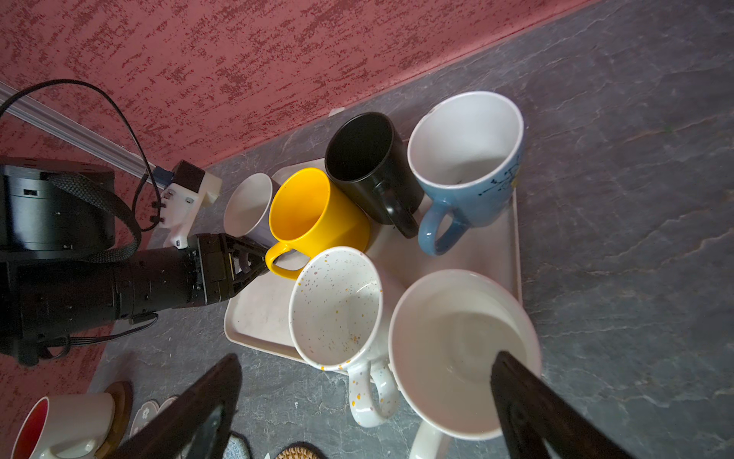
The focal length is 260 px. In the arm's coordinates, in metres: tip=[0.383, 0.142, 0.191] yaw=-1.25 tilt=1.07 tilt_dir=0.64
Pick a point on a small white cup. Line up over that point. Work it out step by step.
Small white cup: pixel (248, 206)
Where the gripper would land: (458, 375)
Error right in the image ≈ -0.230 m
Error up in the image ≈ 0.195 m
Image right, in the arm's axes = (cos(yaw), sin(yaw)) = (cos(-1.25), sin(-1.25)) = (0.315, -0.949)
Image up, in the arm's axes = (-sin(yaw), cos(yaw)) = (0.949, 0.315)
Move = error right × image right + error up × image up = -0.230 × (0.315, -0.949) + 0.195 × (0.949, 0.315) = (0.113, 0.280) m
Target = tip + move = (0.383, 0.142) + (0.113, 0.280) = (0.496, 0.422) m
Distance to move = √(0.113² + 0.280²) = 0.302 m
Lined up to begin with (within 0.02 m)? 0.302 ≥ 0.02, so no
